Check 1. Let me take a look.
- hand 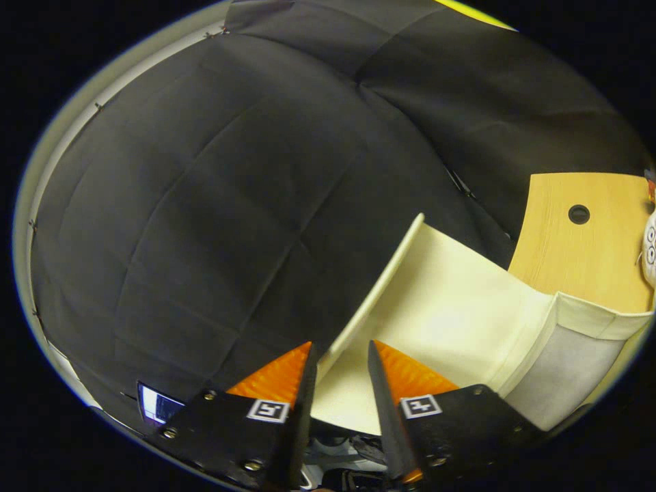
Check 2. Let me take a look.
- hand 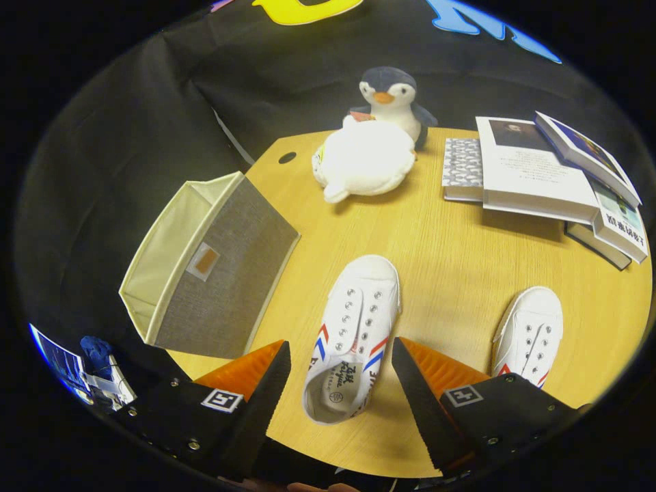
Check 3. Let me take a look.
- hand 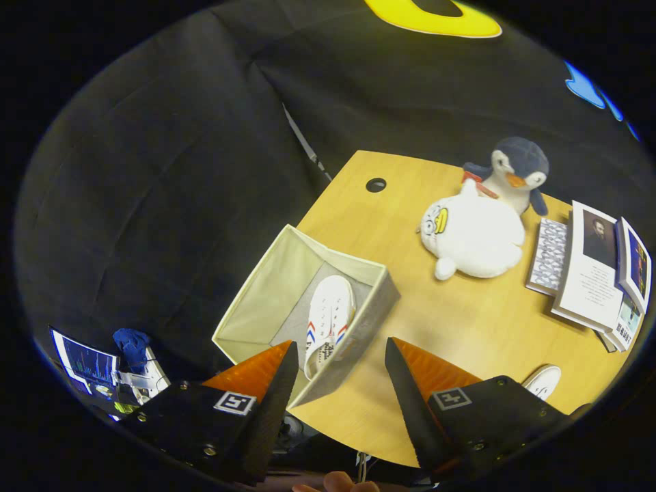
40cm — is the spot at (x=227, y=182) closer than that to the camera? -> nope
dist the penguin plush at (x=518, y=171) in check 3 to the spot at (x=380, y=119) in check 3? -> 45.9cm
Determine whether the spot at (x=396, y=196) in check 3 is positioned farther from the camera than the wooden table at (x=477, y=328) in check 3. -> yep
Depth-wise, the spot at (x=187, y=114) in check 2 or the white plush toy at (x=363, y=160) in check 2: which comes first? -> the white plush toy at (x=363, y=160) in check 2
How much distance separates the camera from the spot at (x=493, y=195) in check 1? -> 63.1cm
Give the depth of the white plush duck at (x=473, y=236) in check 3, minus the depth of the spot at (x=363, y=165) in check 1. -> -31.0cm
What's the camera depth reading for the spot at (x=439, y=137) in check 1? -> 59.0cm
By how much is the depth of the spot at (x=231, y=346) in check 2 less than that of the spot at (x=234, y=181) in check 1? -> 22.8cm
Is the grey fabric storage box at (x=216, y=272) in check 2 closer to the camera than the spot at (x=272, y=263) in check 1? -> yep
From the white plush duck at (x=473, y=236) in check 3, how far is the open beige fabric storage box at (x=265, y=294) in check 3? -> 35.2cm
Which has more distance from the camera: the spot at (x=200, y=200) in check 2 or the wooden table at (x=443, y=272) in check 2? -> the spot at (x=200, y=200) in check 2
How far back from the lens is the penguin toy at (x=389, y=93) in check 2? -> 27.0cm
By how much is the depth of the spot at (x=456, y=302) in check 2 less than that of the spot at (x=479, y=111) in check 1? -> 14.6cm
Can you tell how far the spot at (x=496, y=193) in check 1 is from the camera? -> 61.2cm
